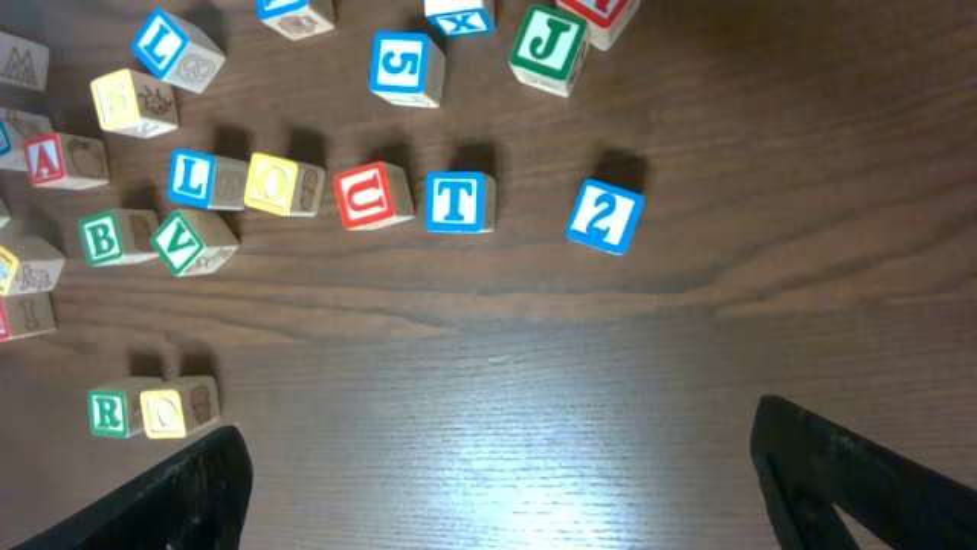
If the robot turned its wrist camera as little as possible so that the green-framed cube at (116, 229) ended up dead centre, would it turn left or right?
Left
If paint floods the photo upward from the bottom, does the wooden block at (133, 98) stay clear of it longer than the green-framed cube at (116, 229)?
Yes
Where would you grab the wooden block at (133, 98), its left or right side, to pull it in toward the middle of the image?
Right
